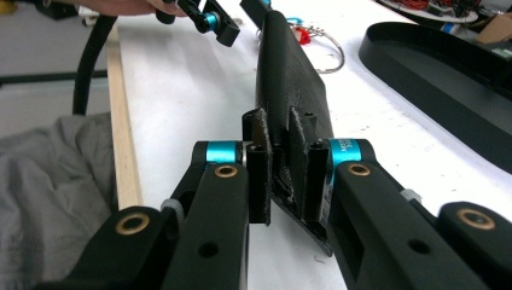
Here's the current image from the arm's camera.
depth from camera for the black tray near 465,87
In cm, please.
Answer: 33
